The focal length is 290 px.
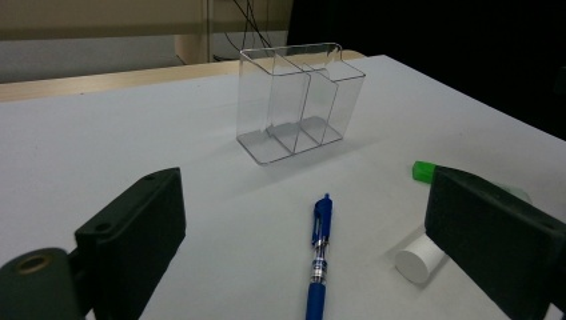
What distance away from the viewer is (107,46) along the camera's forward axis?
2.13 metres

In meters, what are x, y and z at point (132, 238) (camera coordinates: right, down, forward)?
(-0.032, 0.017, 0.062)

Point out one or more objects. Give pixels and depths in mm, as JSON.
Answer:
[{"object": "organiser", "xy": [298, 100], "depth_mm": 274}, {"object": "pen", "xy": [319, 256], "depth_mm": 221}]

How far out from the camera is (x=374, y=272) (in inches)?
8.87

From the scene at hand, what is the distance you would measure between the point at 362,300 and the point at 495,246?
157mm

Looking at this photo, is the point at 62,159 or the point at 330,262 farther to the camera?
the point at 62,159

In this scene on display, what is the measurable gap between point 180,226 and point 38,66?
7.458 ft

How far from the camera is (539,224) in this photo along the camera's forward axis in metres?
0.06

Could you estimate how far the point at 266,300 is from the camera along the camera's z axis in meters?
0.20

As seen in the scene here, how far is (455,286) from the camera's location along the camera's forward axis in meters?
0.23

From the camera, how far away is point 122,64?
1.92 metres

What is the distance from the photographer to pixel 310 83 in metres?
0.27

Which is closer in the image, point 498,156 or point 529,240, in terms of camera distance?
point 529,240

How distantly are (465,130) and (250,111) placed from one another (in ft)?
1.16

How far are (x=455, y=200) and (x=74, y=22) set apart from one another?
1.69 m

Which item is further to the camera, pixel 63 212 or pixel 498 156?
pixel 498 156

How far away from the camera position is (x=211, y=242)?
0.739 feet

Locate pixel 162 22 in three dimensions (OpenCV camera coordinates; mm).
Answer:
(-626, -721, 1503)
